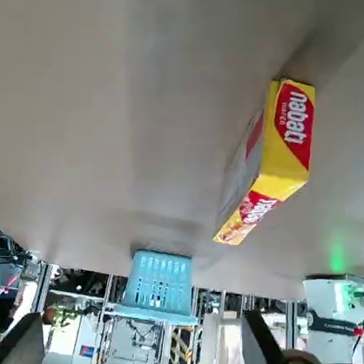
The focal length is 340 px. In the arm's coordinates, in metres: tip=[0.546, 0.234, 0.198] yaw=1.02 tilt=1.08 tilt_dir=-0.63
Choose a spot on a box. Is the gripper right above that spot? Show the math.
Box: pixel (267, 164)
Where the gripper would land: (194, 8)
Error right in the image ~ 0.068 m
Error up in the image ~ -0.059 m
Image right, in the arm's axes = (cos(yaw), sin(yaw)) = (cos(1.02), sin(1.02)) = (0.523, 0.852)
Image up, in the arm's axes = (-sin(yaw), cos(yaw)) = (-0.852, 0.523)
Move = error right * image right + error up * image up = 0.068 * (0.523, 0.852) + (-0.059) * (-0.852, 0.523) = (0.086, 0.027) m
Target = tip + move = (0.546, 0.234) + (0.086, 0.027) = (0.632, 0.261) m
Distance to move = sqrt(0.086**2 + 0.027**2) = 0.090 m
Lined up (within 0.02 m)? 0.090 >= 0.02, so no
